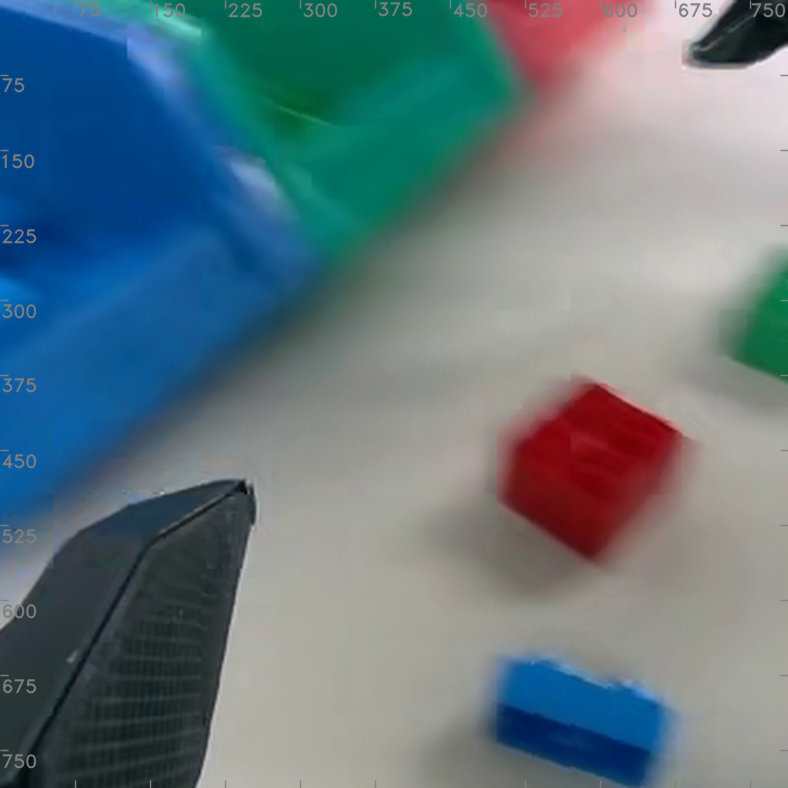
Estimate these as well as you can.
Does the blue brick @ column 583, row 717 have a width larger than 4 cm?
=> No
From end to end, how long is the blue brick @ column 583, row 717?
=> About 3.1 cm
